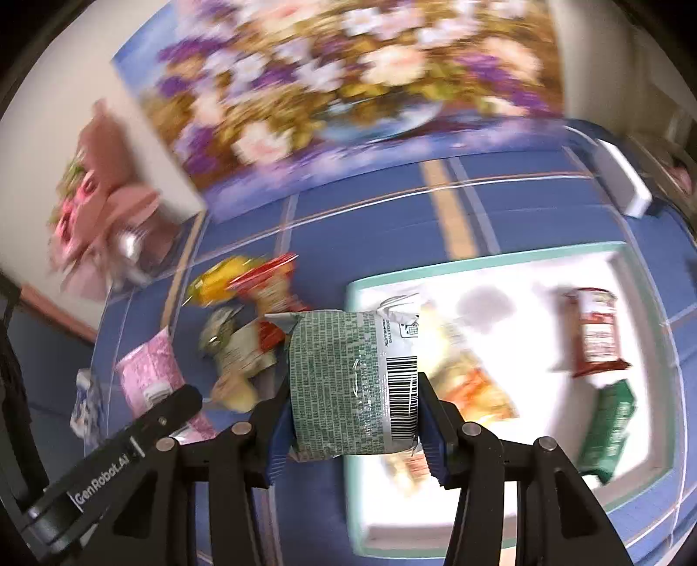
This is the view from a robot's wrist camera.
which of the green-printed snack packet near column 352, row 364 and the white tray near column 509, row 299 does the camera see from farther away the white tray
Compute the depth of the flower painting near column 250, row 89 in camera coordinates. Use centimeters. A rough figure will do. roughly 24 centimeters
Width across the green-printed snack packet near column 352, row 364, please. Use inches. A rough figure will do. roughly 2 inches
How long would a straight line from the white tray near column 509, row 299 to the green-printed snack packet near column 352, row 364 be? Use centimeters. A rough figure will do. roughly 18 centimeters
